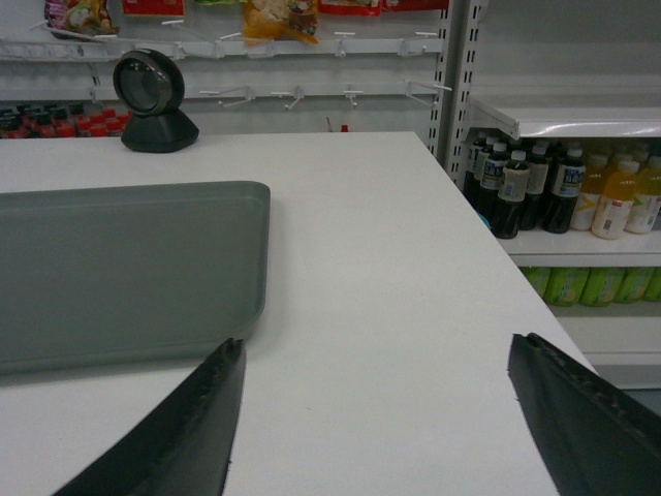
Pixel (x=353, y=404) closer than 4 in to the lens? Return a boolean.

false

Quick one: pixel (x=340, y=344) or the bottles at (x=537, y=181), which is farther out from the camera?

It's the bottles at (x=537, y=181).

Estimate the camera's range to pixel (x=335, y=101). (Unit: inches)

43.5 in, roughly.

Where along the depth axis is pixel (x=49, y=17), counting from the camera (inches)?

Pixel (x=49, y=17) sits about 37.4 in away.

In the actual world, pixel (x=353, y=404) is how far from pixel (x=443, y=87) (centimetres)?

Roughly 105.3 cm in a straight line.

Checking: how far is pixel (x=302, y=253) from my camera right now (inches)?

It's about 14.0 in away.

